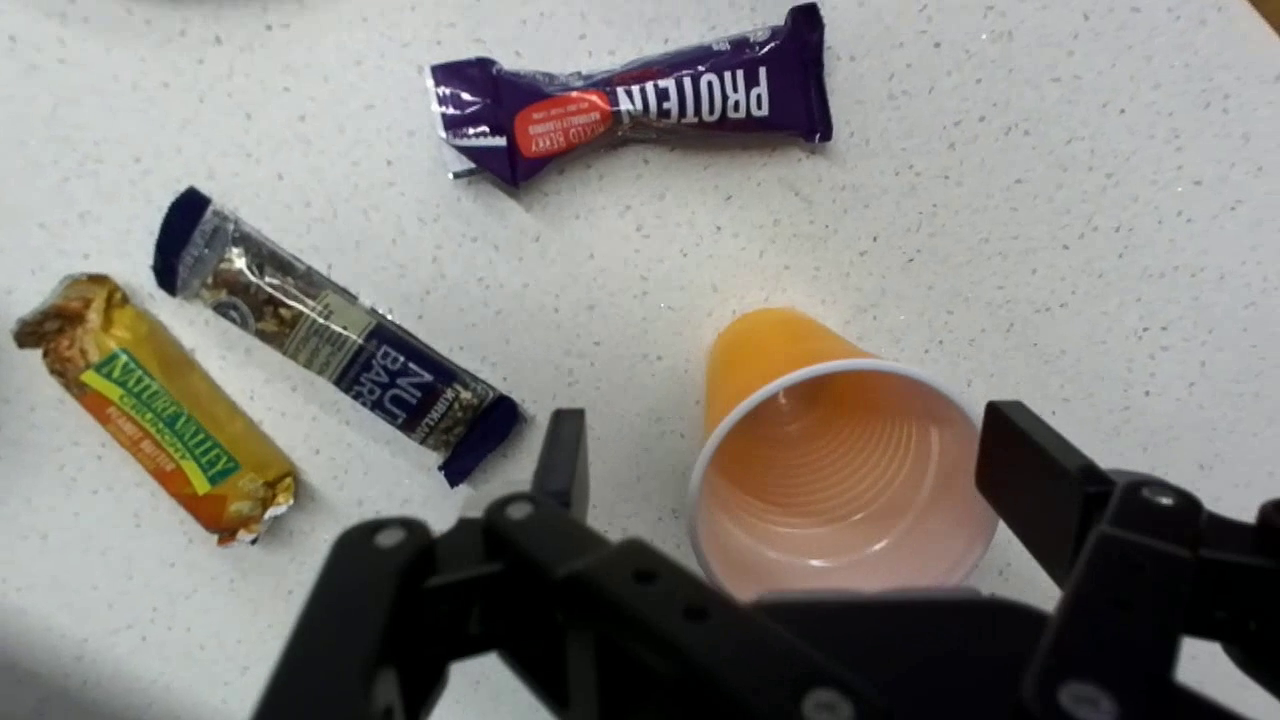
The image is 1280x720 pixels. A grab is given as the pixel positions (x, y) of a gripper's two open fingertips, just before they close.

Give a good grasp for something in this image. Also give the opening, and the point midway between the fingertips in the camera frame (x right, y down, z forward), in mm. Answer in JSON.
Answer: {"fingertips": [[312, 379], [375, 283]], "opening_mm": 54, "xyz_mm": [-130, -8, 311]}

